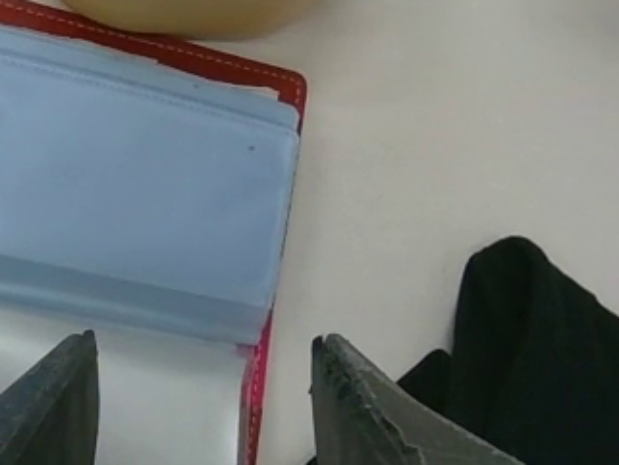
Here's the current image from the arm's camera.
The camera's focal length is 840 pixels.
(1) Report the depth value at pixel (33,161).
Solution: approximately 0.213 metres
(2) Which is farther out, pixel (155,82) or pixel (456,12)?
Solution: pixel (456,12)
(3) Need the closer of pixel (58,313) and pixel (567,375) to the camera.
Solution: pixel (58,313)
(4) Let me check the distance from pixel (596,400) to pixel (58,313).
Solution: approximately 0.165 metres
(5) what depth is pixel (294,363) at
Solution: approximately 0.248 metres
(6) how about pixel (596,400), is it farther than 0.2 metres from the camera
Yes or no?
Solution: yes
